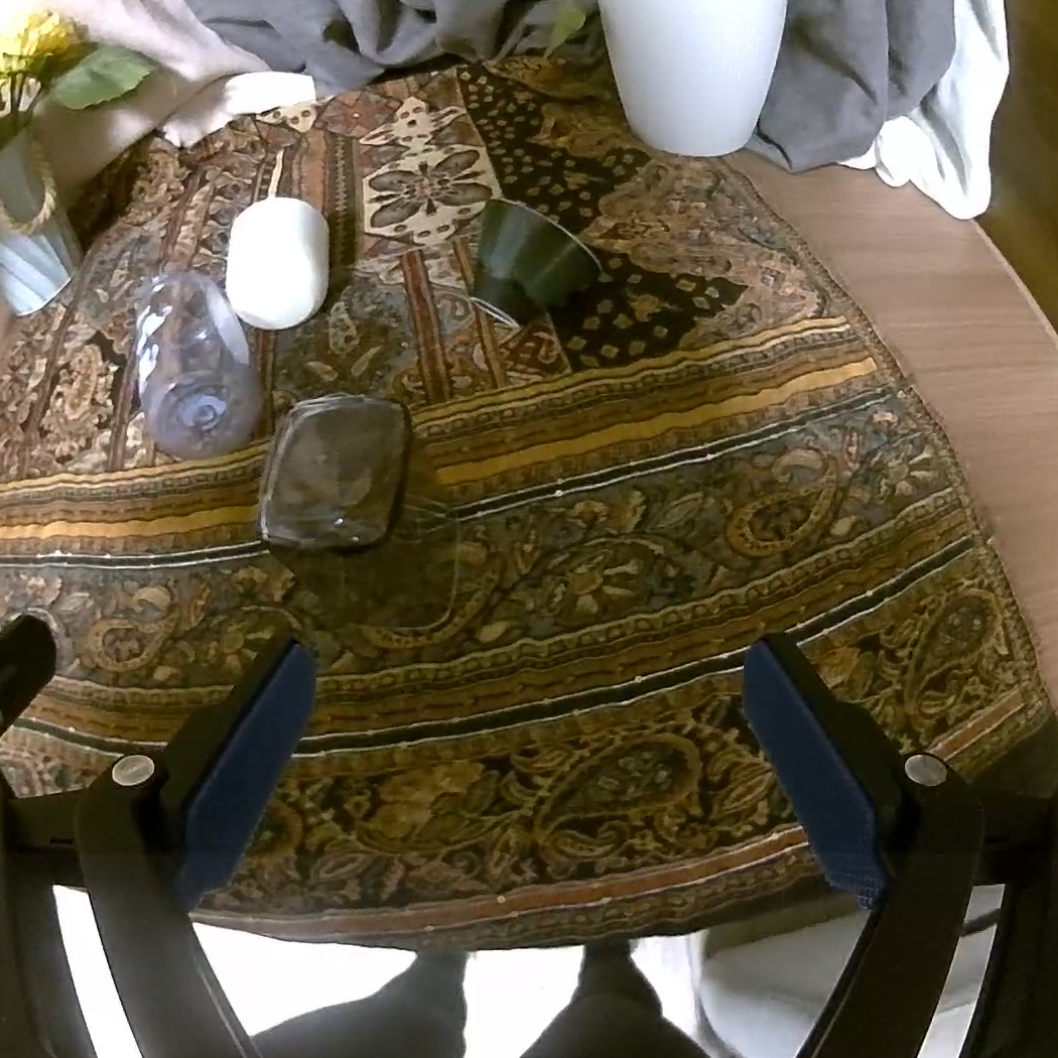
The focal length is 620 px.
(1) Which horizontal direction in the frame leads the white potted plant to the white cup at (278, 261)?
Solution: left
(2) Is the dark green cup at (529, 254) too wide for the jaws at an opening of 5.1 in? Return a boolean.
Solution: false
(3) is the white cup at (278, 261) left or right of the dark green cup at (529, 254) in this picture?
Solution: left
(4) Vertically in the image, from the white potted plant to the dark green cup at (529, 254): up or down?
Solution: down
(5) As seen in the frame, should the white cup at (278, 261) be carried up or down to reach the white potted plant?
Solution: up
